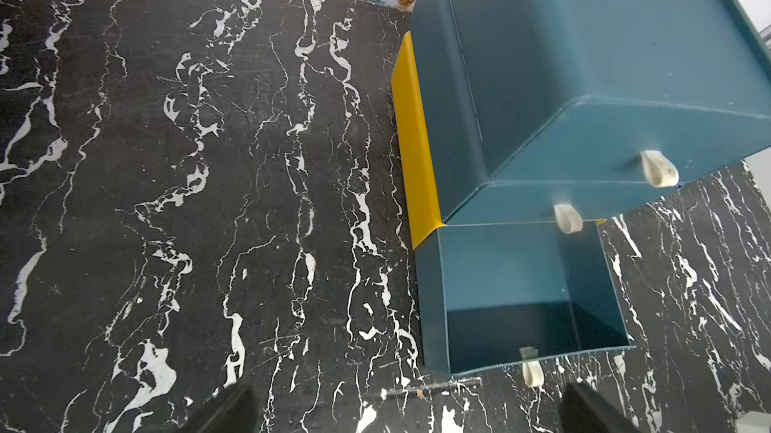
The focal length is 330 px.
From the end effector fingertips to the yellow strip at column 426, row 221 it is 0.197 m.
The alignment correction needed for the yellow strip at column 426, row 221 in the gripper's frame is 0.013 m to the right and 0.045 m down.
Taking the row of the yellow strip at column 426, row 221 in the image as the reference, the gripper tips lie below it.
